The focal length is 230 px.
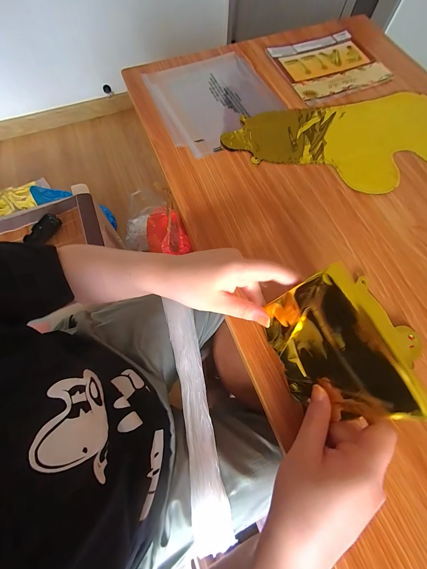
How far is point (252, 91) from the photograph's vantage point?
423 millimetres

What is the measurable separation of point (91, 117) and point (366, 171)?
163.8 centimetres

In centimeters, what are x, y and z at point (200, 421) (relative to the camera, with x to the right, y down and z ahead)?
(-2.4, 25.5, 43.4)

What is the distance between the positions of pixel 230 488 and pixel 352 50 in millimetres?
843

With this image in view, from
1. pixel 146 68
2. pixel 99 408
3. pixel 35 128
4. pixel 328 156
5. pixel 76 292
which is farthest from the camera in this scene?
pixel 35 128

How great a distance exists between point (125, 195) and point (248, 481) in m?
1.769

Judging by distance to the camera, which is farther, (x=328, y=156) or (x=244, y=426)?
(x=244, y=426)

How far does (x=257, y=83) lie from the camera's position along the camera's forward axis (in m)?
0.425

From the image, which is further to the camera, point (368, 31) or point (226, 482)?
point (368, 31)

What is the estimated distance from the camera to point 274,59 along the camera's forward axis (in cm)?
45.2

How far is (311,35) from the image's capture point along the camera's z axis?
1.564 feet

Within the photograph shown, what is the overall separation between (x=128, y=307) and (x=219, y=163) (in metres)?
0.335

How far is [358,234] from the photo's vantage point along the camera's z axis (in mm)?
335

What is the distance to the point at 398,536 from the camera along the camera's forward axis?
0.221m

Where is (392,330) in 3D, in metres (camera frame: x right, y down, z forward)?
(0.210, 0.054, 0.273)

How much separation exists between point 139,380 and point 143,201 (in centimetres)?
148.3

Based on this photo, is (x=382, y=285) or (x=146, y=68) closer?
(x=382, y=285)

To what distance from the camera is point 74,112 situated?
136.0 cm

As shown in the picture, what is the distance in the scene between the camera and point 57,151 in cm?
144.5

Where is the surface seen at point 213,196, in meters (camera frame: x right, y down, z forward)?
(0.000, -0.128, 0.338)

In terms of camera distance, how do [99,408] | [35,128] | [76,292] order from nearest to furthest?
[99,408] → [76,292] → [35,128]

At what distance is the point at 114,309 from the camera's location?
0.500 metres

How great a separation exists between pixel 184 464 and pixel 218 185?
1.508 feet
